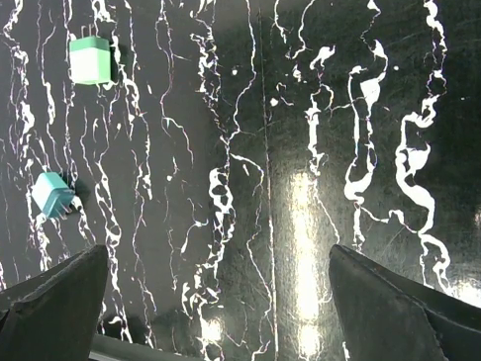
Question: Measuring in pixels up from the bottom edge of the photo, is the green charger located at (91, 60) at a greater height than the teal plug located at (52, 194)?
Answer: Yes.

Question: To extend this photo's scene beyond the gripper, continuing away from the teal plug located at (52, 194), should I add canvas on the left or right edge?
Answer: Right.

